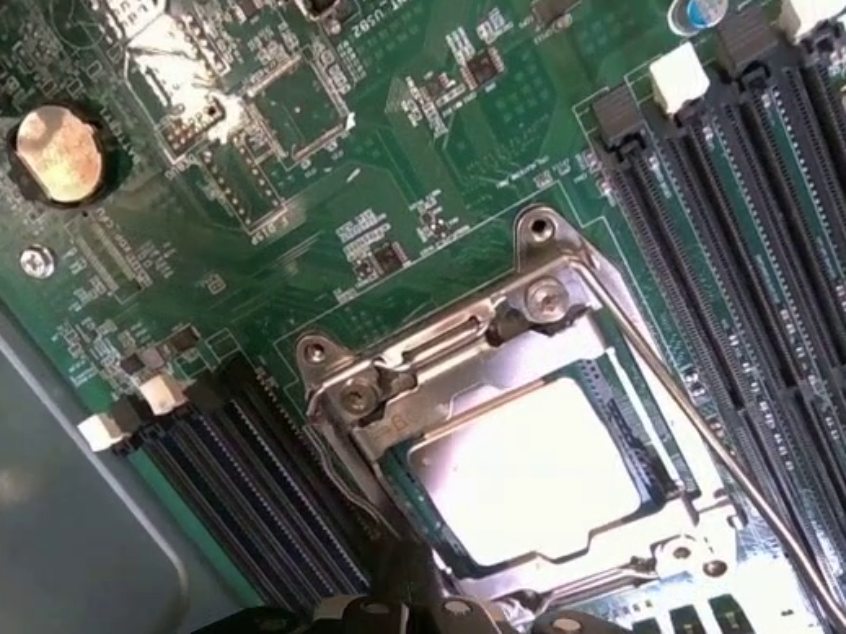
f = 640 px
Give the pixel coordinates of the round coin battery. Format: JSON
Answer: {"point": [59, 154]}
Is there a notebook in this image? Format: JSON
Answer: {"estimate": false}
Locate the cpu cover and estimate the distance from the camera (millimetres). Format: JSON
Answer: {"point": [478, 349], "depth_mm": 135}
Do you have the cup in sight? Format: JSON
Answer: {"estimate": false}
